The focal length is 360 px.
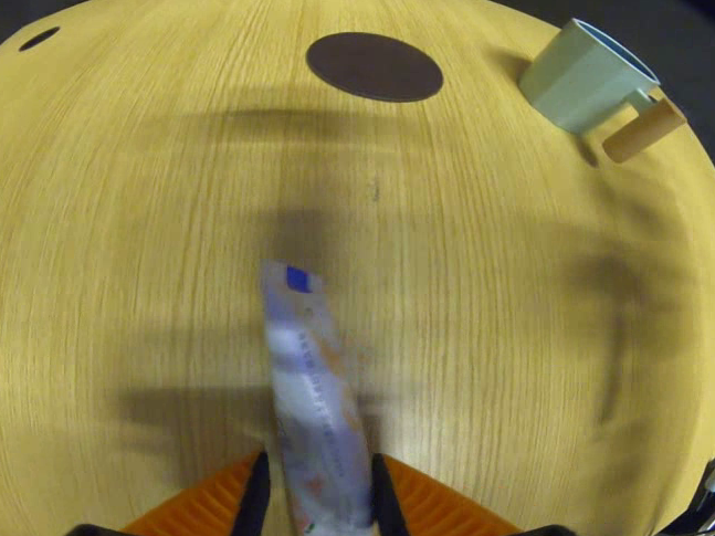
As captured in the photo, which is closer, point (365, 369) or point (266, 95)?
point (365, 369)

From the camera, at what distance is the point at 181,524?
72mm

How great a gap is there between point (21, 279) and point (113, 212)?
74 millimetres

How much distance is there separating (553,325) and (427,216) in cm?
11.1

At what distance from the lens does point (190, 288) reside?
0.515 feet

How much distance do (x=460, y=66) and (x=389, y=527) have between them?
0.366 m

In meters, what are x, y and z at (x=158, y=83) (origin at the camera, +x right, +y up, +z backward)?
(-0.135, 0.158, -0.193)

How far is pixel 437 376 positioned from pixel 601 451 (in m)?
0.168

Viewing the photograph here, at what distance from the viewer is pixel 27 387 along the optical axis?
0.386ft

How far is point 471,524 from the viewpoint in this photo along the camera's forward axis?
80 mm

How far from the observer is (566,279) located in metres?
0.212

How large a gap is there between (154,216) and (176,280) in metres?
0.044

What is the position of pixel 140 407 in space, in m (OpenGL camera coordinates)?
(-0.103, -0.074, -0.133)

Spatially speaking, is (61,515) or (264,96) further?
(264,96)

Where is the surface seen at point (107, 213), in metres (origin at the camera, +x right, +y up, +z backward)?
(-0.135, 0.039, -0.158)

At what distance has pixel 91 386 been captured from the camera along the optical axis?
0.130 m

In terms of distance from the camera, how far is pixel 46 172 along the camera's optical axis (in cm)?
15.6

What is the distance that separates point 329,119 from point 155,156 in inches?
4.30

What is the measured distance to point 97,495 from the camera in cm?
10.9

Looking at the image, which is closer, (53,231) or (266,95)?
(53,231)

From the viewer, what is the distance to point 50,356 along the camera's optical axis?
128mm
